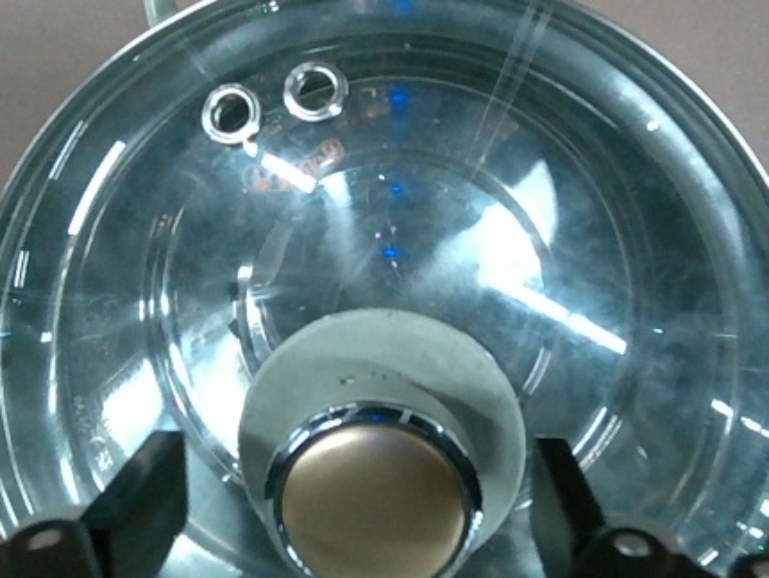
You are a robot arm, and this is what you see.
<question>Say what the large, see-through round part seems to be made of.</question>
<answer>It seems to be made of clear glass.</answer>
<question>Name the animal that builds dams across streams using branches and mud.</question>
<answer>A beaver</answer>
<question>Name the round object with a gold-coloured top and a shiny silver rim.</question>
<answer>A lid knob</answer>
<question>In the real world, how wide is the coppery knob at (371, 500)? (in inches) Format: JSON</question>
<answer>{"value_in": 1.4}</answer>
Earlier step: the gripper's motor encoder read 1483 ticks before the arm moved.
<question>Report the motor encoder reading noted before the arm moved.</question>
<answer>The motor encoder read 1483 ticks.</answer>
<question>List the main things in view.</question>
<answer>A clear lid with a knob, a light brown surface, and two black gripper fingers are in view.</answer>
